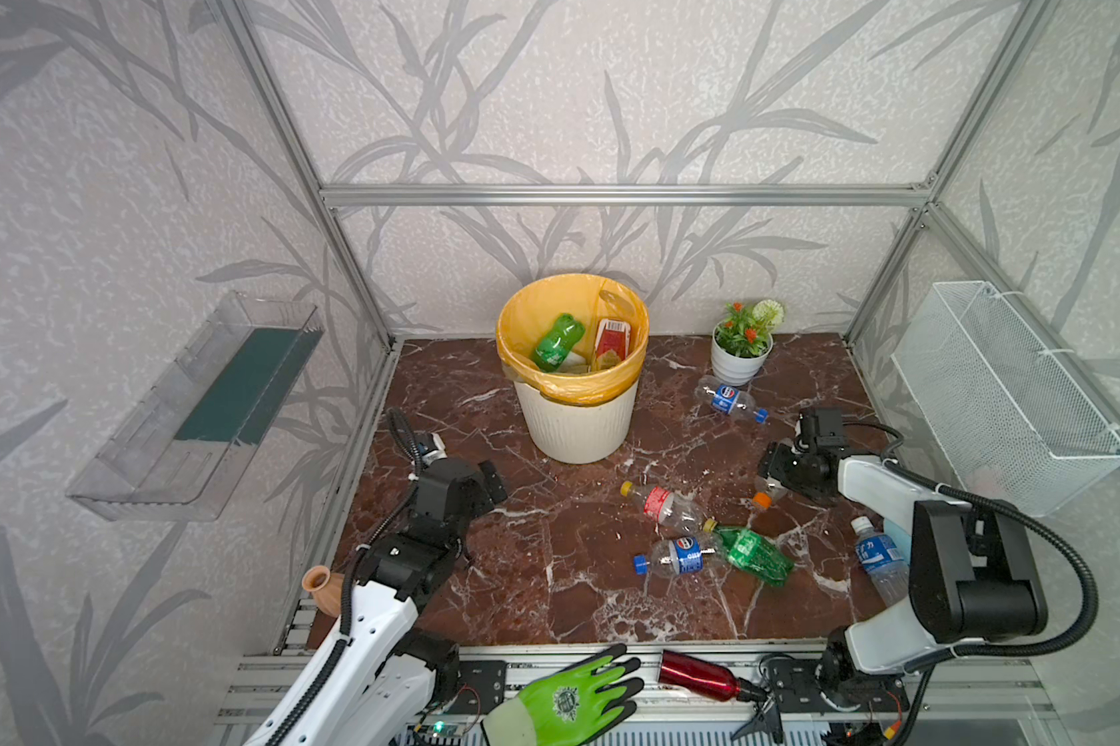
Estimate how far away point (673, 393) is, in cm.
112.0
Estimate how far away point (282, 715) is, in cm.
42.8
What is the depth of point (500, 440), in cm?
104.3
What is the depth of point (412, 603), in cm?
52.0
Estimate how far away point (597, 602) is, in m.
0.836
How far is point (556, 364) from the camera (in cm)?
98.0
